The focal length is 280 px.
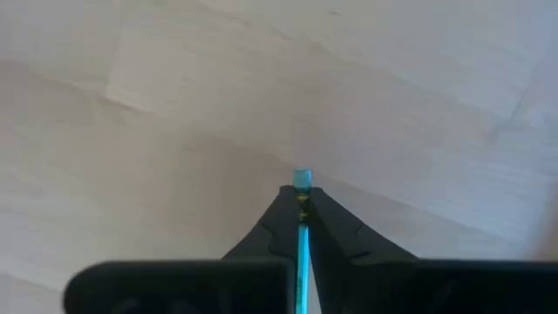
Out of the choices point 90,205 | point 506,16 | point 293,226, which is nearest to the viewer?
point 293,226

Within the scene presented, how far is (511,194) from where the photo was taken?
109 millimetres

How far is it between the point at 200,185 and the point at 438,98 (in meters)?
0.100

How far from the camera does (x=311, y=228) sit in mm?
89

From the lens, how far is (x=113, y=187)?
0.399 feet

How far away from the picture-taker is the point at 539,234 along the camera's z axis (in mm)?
110

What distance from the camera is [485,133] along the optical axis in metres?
0.107

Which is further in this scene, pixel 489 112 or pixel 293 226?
pixel 489 112

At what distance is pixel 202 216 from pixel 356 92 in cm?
8.1

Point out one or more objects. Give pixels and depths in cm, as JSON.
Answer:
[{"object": "thin pen", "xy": [302, 200], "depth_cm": 9.3}]

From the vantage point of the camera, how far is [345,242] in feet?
0.210

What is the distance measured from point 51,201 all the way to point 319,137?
4.79 inches

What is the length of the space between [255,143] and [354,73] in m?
0.047

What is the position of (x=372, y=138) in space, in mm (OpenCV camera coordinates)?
(37, -7, 111)

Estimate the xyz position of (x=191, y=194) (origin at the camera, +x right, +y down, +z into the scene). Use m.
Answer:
(-0.037, 0.017, 0.119)

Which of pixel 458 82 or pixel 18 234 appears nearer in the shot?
pixel 458 82

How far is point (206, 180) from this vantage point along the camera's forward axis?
0.118 m

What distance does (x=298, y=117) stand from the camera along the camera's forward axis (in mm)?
112
